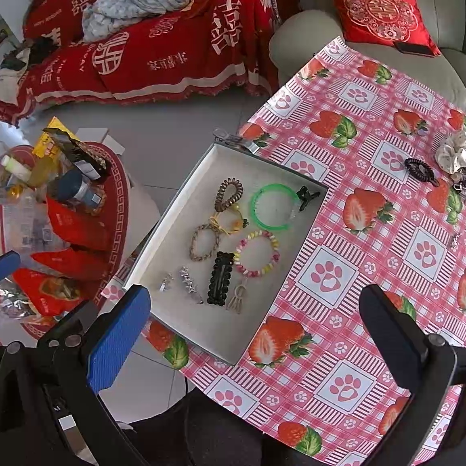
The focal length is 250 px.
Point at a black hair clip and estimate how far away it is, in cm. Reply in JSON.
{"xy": [221, 275], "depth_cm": 35.5}
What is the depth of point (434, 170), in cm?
38.2
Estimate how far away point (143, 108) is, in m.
1.278
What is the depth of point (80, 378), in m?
0.051
